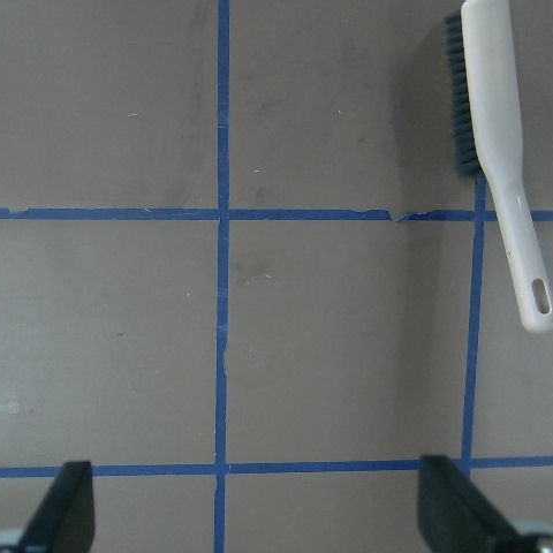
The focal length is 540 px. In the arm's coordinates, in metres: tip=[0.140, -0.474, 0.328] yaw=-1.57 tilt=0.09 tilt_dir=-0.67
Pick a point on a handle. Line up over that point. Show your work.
Handle: at (535, 296)
Going straight down, the gripper lands at: (208, 330)
Gap right in the image ~ 0.254 m
Gap up in the image ~ 0.031 m
Image right, in the arm's axes = (cos(yaw), sin(yaw)) = (cos(-1.57), sin(-1.57)) = (0.001, -1.000)
Image up, in the arm's axes = (-sin(yaw), cos(yaw)) = (1.000, 0.001)
Move = gap right * image right + gap up * image up = 0.254 * (0.001, -1.000) + 0.031 * (1.000, 0.001) = (0.031, -0.254) m
Target = tip + move = (0.140, -0.474) + (0.031, -0.254) = (0.171, -0.728) m
Distance to move = sqrt(0.031**2 + (-0.254)**2) = 0.256 m
Already lined up (within 0.02 m)? 0.256 >= 0.02, so no
